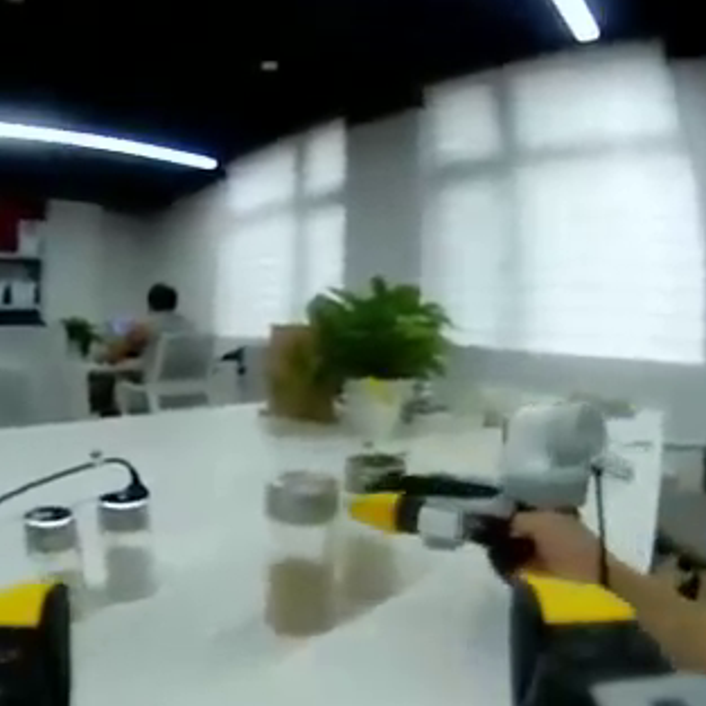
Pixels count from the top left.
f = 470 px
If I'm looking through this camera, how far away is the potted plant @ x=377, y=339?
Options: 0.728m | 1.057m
1.057m

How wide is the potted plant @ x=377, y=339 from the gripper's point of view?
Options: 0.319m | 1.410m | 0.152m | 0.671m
0.319m

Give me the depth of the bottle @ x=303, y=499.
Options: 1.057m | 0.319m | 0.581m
0.319m

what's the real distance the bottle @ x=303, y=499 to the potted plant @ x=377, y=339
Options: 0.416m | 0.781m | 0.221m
0.781m

